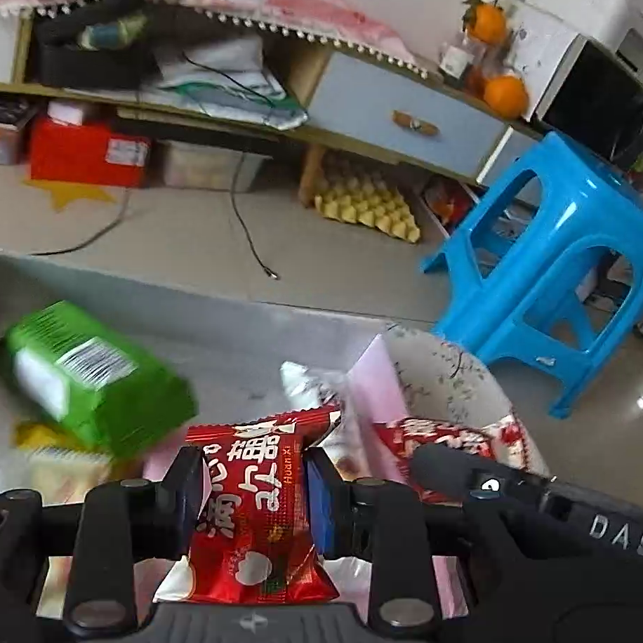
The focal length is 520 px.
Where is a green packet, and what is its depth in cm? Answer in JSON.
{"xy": [101, 386], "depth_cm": 21.5}
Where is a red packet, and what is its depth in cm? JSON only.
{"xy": [253, 550], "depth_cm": 12.6}
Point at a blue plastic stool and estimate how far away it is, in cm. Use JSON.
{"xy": [507, 313], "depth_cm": 85.2}
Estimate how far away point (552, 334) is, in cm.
113.2
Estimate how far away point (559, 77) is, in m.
0.884
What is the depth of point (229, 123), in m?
0.914
